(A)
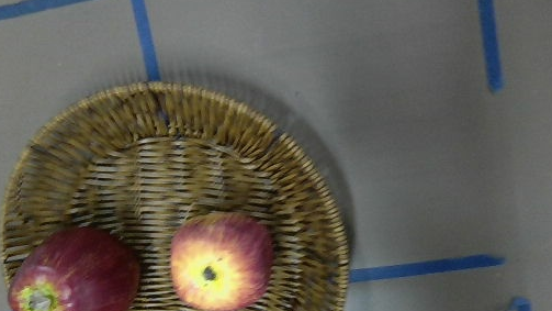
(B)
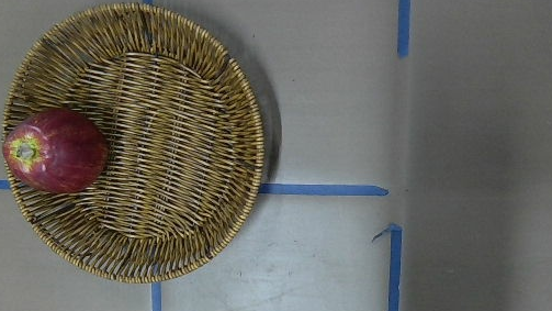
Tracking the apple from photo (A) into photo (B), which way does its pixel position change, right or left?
Left
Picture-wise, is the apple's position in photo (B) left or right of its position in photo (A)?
Left
